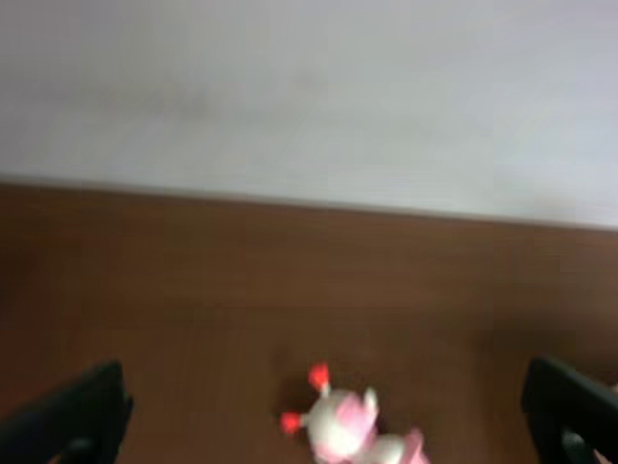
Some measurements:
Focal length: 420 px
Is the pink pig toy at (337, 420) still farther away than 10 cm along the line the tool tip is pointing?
Yes
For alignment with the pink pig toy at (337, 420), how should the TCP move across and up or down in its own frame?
Right: 0.8 cm, down: 21.4 cm
